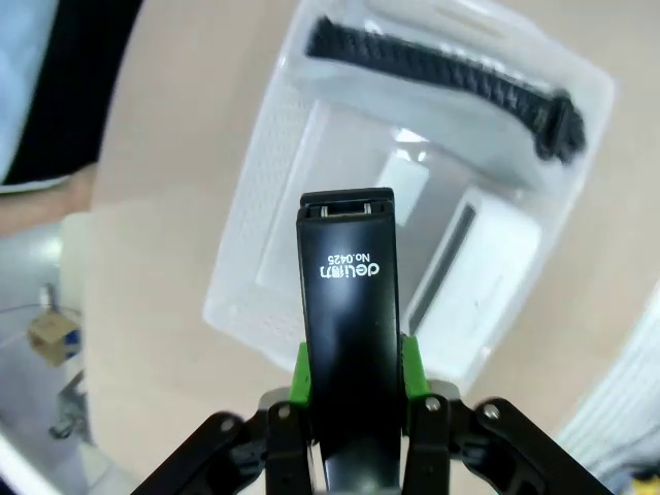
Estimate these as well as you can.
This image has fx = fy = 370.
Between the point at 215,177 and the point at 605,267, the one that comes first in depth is the point at 605,267.
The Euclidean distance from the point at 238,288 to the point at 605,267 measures 313 millimetres.
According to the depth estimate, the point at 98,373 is 366 millimetres from the camera.
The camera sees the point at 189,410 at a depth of 363 millimetres.
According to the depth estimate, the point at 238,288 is 323 millimetres from the camera.
